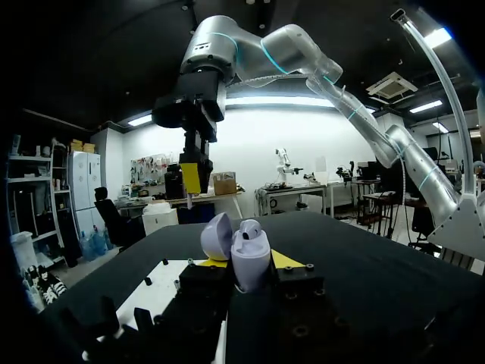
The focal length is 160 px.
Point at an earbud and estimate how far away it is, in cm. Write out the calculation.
Location: (250, 227)
Opposite edges: (240, 231), (261, 226)
Apparent span = √((261 − 240)² + (231 − 226)²) = 22 px
Real span ≈ 1.5 cm
Distance = focal length × real span ÷ apparent span = 160 × 1.5 ÷ 22 = 10.9 cm
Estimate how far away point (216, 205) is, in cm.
295.9
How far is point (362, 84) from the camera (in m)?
2.437
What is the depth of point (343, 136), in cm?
316.8
